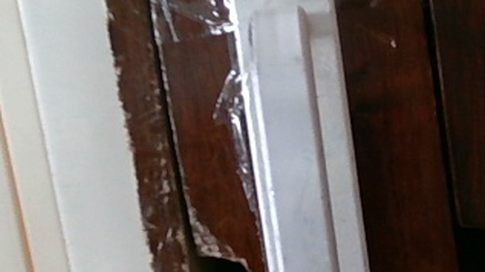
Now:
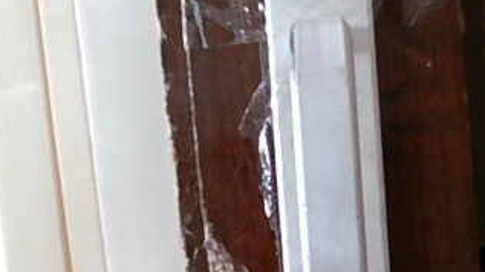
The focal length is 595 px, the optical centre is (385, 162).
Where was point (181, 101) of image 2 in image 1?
[134, 86]
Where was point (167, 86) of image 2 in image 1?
[118, 70]
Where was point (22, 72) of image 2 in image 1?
out of view
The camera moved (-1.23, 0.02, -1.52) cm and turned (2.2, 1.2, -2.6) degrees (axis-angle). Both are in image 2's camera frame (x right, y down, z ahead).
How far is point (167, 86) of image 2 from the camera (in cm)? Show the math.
Match in image 1: (118, 70)
Lens distortion: small
With the camera's turn undone = (118, 70) rotated by (-2.2, -1.2, 2.6) degrees = (108, 80)
Disparity in x = 108 − 167 = -59 px
Pixels from centre = 108 − 385 = -277 px
Depth = (focal length × move right − pixels from centre × move ahead) ÷ disparity = (595 × (-1.23) − (-277) × (-1.52)) ÷ (-59) = (-731.85 − 421.04) ÷ (-59) = -1152.89 ÷ (-59) = 19.5 cm
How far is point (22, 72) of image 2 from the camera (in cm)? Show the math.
Match in image 1: out of view, so can't triangulate
Estimated depth ≈ 19.7 cm
